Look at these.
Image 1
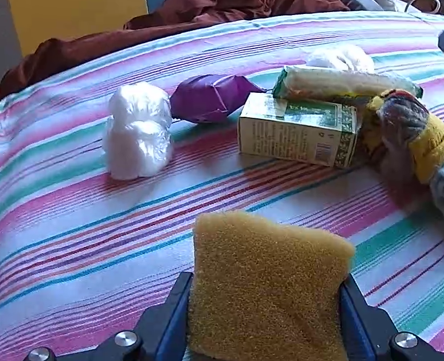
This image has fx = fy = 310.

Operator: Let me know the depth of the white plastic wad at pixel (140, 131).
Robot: 177 mm
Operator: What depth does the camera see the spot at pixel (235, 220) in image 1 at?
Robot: 107 mm
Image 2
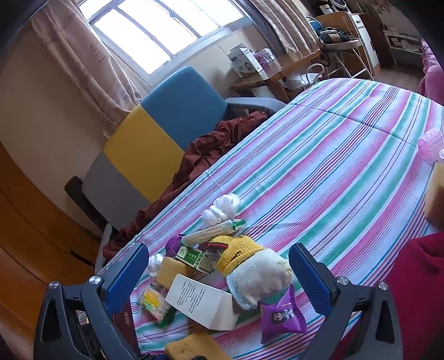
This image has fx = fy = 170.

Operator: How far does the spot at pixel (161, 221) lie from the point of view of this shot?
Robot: 465 mm
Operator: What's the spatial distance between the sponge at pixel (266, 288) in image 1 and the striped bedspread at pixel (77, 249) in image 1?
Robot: 113 mm
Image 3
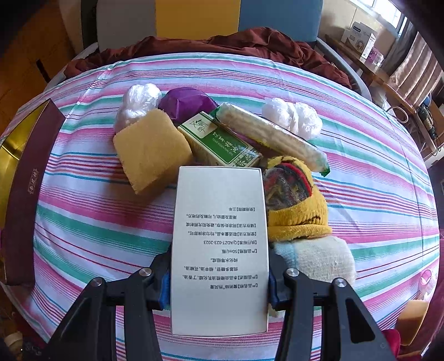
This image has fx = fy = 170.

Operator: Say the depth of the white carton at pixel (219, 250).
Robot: 91 mm
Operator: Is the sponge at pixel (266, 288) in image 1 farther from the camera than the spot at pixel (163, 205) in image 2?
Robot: No
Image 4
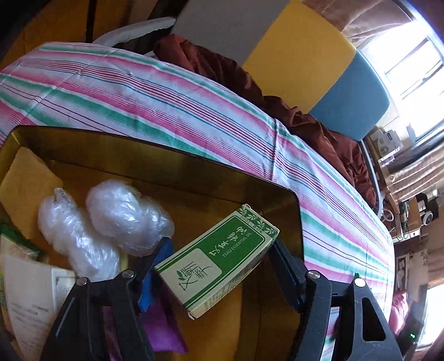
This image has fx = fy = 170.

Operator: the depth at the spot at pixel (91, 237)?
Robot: 80 mm
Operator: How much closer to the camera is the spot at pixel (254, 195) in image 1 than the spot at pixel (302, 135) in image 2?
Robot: 146 mm
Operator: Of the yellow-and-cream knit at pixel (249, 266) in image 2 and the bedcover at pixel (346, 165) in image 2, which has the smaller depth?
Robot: The yellow-and-cream knit
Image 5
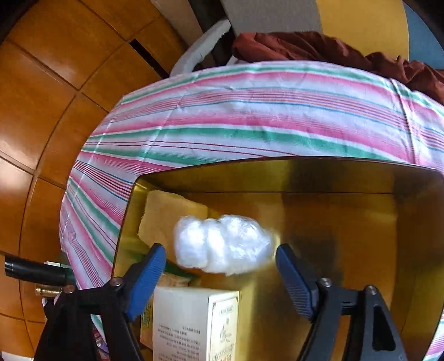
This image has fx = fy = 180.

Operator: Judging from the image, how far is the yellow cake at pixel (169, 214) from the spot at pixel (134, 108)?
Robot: 383 mm
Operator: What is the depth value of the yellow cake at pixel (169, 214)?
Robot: 148 mm
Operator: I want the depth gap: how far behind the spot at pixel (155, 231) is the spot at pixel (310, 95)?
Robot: 27 mm
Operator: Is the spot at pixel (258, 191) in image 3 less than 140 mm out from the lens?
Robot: Yes
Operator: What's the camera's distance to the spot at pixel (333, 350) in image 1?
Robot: 89 mm
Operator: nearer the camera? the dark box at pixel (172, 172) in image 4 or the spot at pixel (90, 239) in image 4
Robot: The spot at pixel (90, 239) in image 4
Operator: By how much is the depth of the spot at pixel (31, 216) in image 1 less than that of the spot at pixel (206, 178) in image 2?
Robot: 279 mm
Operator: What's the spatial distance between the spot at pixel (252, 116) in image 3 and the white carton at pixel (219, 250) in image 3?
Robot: 102 mm
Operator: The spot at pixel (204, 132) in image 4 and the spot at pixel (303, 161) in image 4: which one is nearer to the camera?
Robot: The spot at pixel (204, 132) in image 4
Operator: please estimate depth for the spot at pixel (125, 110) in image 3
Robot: 140 mm
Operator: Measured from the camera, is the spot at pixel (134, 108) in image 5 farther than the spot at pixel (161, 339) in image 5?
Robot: Yes
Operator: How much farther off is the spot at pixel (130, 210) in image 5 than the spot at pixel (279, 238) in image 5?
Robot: 27 mm
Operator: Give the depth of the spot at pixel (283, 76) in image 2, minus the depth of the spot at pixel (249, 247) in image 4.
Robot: 568 mm
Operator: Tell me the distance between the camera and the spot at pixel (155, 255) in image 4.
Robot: 88 mm
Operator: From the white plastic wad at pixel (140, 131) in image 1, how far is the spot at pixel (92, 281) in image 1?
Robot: 89 mm
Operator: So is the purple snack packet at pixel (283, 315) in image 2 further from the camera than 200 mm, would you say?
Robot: No
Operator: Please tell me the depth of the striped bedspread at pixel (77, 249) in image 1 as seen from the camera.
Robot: 156 mm
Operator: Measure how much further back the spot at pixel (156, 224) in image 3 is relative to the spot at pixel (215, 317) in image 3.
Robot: 57 mm
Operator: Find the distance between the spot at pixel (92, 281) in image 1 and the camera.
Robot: 142 mm
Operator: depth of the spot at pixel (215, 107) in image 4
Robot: 215 mm
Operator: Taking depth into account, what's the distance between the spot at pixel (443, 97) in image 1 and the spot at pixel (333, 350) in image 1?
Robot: 276 mm
